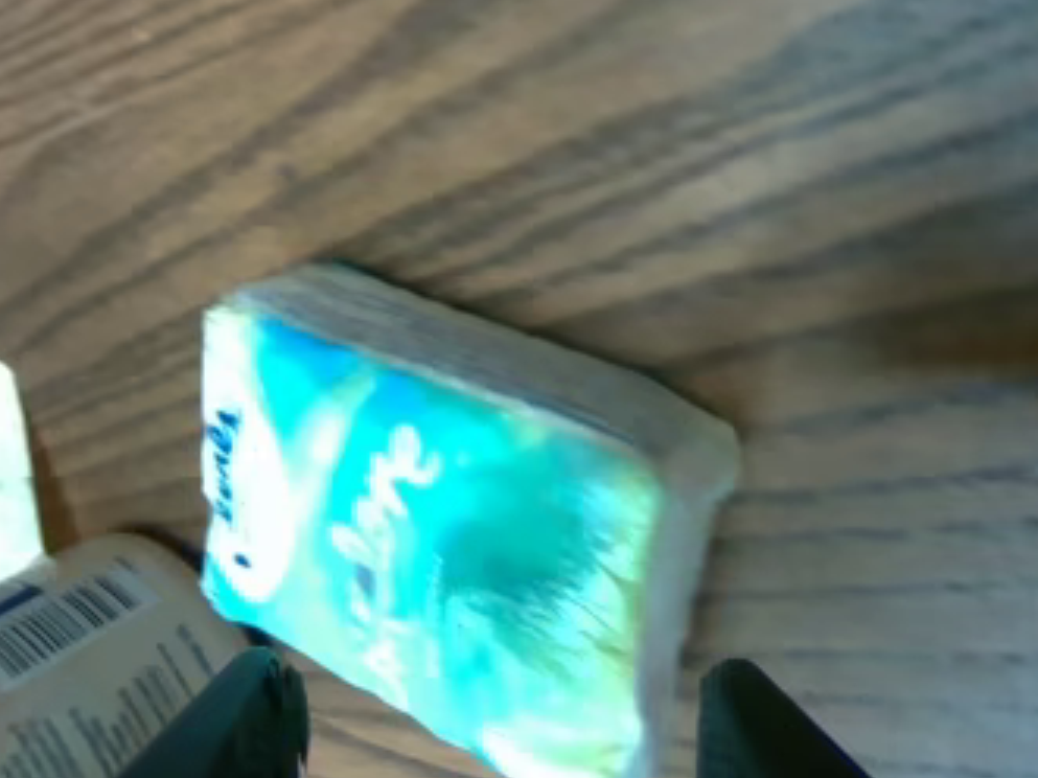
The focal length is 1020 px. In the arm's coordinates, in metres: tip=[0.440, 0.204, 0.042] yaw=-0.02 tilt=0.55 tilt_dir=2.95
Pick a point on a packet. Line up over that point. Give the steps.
Packet: at (465, 481)
Spot straight below the gripper: (625, 597)
Offset right in the image ≈ -0.021 m
Offset up in the image ≈ 0.009 m
Image right, in the arm's axes = (cos(yaw), sin(yaw)) = (cos(-0.02), sin(-0.02)) = (1.000, -0.020)
Image up, in the arm's axes = (-sin(yaw), cos(yaw)) = (0.020, 1.000)
Move = offset right × image right + offset up × image up = -0.021 × (1.000, -0.020) + 0.009 × (0.020, 1.000) = (-0.021, 0.009) m
New position = tip + move = (0.440, 0.204) + (-0.021, 0.009) = (0.419, 0.213) m
Distance to move = √((-0.021)² + 0.009²) = 0.023 m
Lined up already (within 0.02 m)? 0.023 ≥ 0.02, so no
